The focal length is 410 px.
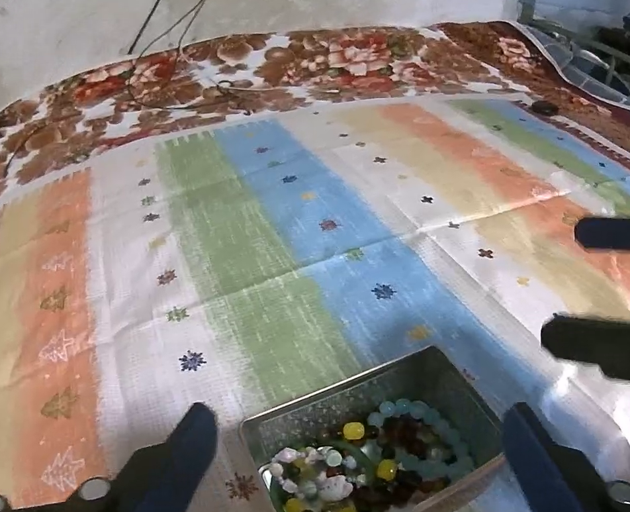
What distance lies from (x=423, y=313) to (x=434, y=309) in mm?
12

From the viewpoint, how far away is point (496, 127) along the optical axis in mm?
747

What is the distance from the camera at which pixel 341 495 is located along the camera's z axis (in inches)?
8.82

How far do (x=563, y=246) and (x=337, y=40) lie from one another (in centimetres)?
81.2

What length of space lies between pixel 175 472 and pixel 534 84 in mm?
1288

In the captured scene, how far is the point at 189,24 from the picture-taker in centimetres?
93.9

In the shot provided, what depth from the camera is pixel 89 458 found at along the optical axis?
0.246 metres

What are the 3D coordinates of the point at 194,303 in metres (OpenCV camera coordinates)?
(-0.116, 0.043, 0.376)

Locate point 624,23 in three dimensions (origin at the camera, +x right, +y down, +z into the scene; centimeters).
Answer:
(128.9, -108.6, 117.5)

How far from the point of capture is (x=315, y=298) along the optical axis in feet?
1.249

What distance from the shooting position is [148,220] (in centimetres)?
48.1

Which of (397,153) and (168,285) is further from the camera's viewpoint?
(397,153)

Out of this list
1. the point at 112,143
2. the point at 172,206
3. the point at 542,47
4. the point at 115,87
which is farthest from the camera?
the point at 542,47

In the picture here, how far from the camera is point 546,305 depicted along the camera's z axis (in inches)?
14.22

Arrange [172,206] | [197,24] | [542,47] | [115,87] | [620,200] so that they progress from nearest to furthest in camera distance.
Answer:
[172,206] → [620,200] → [115,87] → [197,24] → [542,47]

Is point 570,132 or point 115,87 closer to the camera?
point 570,132

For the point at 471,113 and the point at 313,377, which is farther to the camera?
the point at 471,113

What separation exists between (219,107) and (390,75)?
0.443 meters

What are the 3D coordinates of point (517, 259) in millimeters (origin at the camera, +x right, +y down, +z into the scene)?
(228, 0, 422)

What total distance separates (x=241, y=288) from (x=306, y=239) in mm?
96

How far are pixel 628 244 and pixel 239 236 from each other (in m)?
0.381

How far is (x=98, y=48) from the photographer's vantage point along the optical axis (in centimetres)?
87.5

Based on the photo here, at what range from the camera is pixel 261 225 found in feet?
1.531
